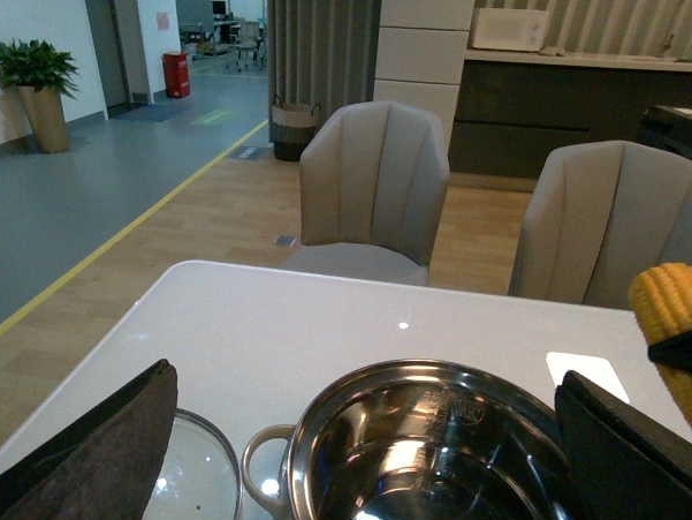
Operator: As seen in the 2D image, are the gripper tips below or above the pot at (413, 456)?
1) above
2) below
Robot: 1
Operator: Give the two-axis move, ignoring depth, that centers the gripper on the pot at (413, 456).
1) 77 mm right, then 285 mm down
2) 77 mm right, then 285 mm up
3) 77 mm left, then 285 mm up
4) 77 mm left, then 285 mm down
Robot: 1
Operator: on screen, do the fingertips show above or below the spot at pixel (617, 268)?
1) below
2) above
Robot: 1
